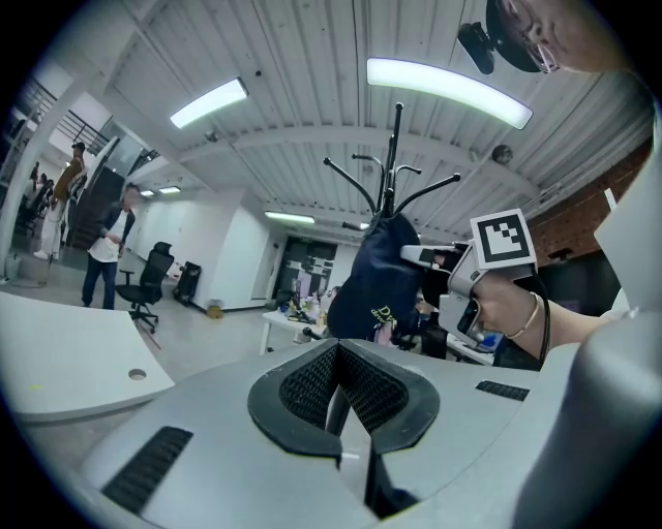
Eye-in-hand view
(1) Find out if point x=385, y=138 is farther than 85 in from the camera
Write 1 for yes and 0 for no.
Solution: 0
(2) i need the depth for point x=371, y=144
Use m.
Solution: about 1.411 m
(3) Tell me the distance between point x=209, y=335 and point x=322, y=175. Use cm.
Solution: about 313.1 cm
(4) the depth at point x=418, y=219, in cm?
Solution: about 299.8 cm
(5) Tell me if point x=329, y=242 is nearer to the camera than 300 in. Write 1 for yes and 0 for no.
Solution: 1
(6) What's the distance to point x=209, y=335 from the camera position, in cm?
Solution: about 186.7 cm
